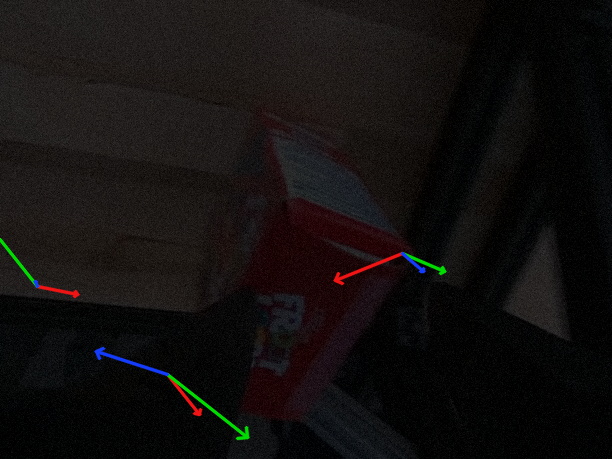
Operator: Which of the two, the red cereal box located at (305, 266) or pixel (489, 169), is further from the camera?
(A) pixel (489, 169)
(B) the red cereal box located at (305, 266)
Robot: A
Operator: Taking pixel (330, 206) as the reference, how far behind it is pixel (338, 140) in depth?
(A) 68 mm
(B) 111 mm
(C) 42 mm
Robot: B
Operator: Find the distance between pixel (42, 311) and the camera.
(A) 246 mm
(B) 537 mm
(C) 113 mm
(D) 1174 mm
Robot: A
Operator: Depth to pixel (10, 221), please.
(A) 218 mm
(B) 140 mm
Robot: A
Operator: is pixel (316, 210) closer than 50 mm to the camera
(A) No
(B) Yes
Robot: A
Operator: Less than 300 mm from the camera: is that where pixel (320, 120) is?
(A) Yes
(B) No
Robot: A
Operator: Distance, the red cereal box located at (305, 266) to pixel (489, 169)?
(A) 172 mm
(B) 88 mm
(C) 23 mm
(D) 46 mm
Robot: A
